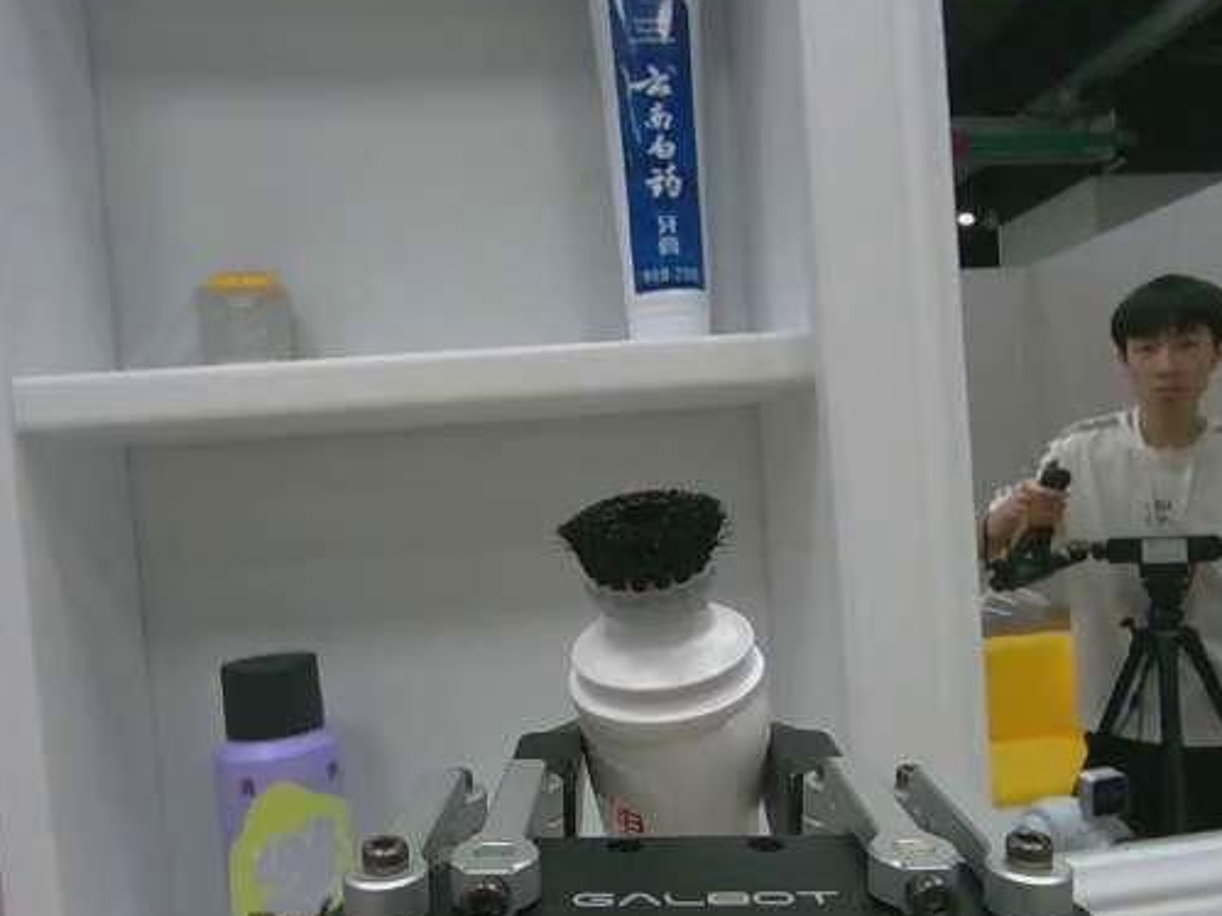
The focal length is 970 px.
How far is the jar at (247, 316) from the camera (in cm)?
38.0
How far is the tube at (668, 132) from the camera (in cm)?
37.7
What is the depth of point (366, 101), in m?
0.395
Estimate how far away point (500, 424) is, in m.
0.419
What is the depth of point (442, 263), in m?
0.401
